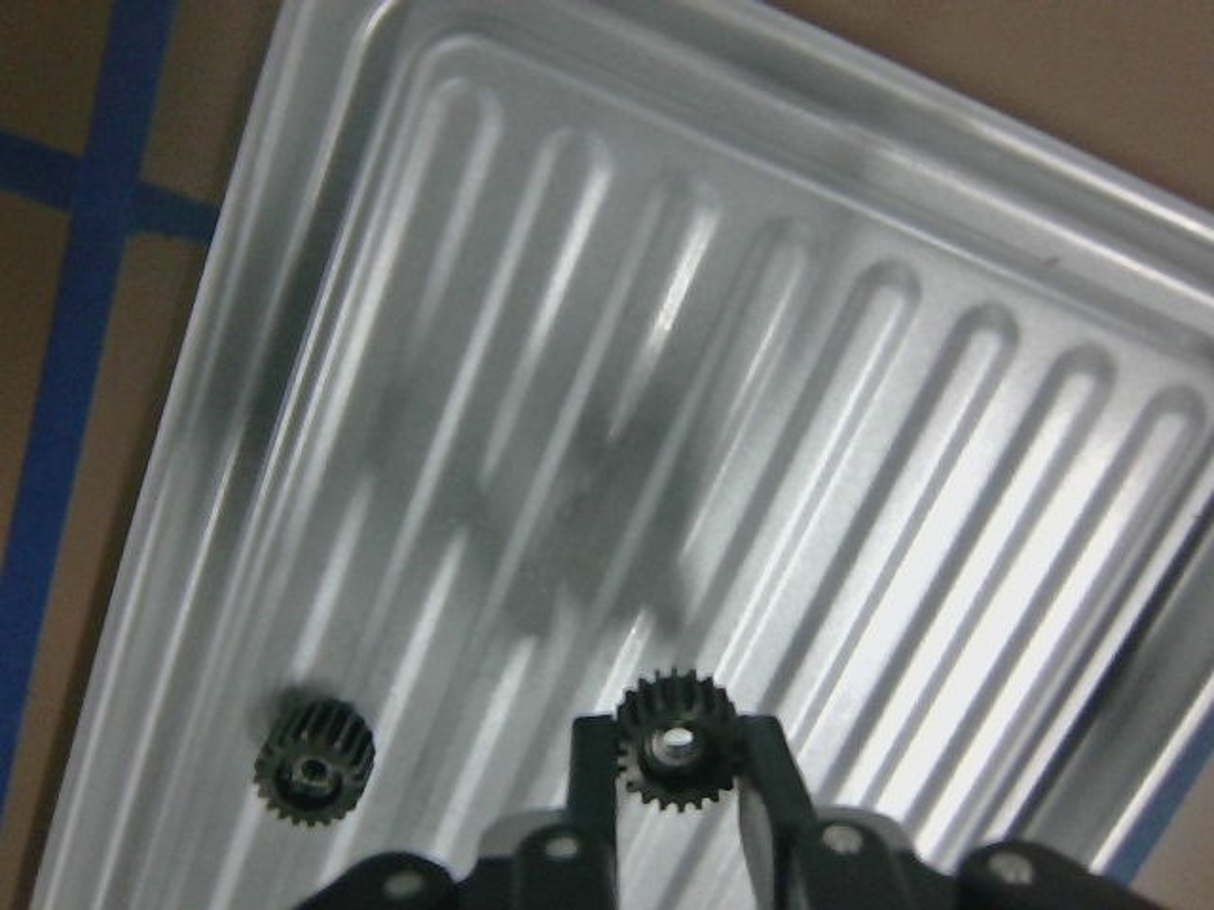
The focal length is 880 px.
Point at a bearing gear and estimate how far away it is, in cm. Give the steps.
Pixel: (680, 744)
Edge pixels: (673, 670), (684, 810)
Span in the image = √((684 − 673)² + (810 − 670)²) = 140 px
True span ≈ 2.3 cm
Depth = focal length × true span / span in the image = 880 × 2.3 / 140 = 14.5 cm
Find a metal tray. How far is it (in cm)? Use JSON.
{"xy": [638, 336], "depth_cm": 16.2}
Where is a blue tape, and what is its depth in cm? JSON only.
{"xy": [107, 171], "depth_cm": 15.5}
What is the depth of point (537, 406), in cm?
16.5
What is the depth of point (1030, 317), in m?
0.16
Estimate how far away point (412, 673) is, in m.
0.18
